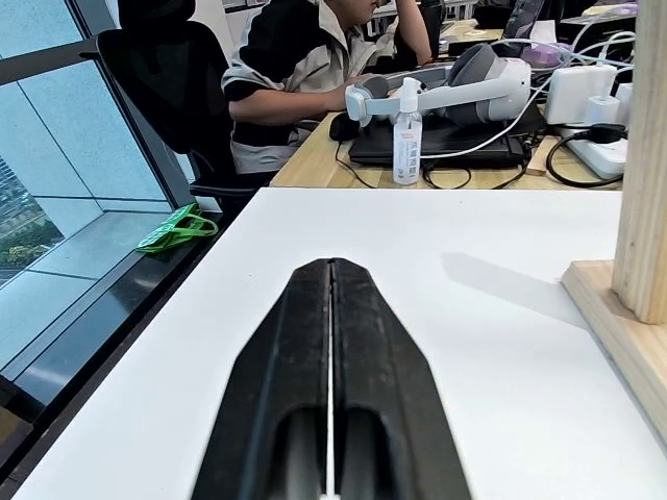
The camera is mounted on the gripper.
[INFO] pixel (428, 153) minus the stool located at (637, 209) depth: 30.3 centimeters
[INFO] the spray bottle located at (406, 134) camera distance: 43.4 centimeters
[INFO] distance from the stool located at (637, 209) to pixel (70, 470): 41.7 centimeters
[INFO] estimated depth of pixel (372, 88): 60.7 centimeters
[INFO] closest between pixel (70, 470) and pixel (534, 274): pixel (70, 470)
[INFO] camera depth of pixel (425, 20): 105.9 centimeters
